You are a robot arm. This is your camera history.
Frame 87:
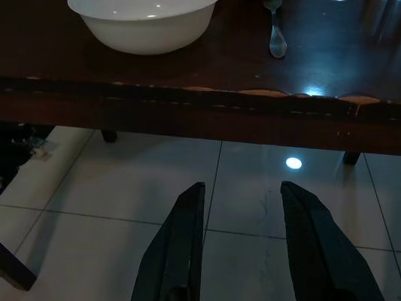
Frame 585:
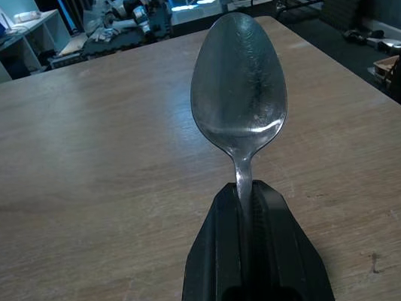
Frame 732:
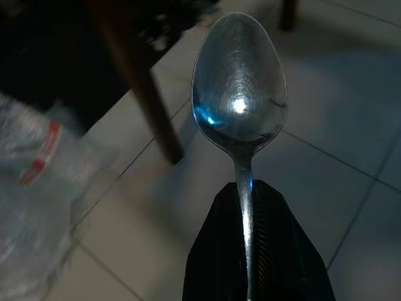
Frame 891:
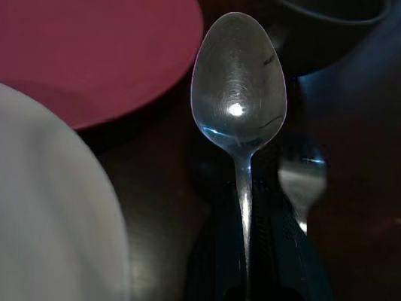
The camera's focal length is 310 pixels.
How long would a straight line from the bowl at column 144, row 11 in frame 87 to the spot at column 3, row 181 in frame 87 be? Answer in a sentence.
The distance from the bowl at column 144, row 11 in frame 87 to the spot at column 3, row 181 in frame 87 is 1.091 meters.
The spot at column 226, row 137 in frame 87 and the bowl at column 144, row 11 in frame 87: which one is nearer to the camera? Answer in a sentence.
Between the spot at column 226, row 137 in frame 87 and the bowl at column 144, row 11 in frame 87, the lens is nearest to the spot at column 226, row 137 in frame 87.
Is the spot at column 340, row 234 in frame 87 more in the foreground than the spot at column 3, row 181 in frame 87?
yes
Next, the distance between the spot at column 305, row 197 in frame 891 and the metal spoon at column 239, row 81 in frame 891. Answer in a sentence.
The segment joining the spot at column 305, row 197 in frame 891 and the metal spoon at column 239, row 81 in frame 891 has a length of 0.063 meters.
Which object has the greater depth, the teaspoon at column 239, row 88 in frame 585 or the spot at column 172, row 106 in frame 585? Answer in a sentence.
Between the teaspoon at column 239, row 88 in frame 585 and the spot at column 172, row 106 in frame 585, the object deeper in the scene is the spot at column 172, row 106 in frame 585.
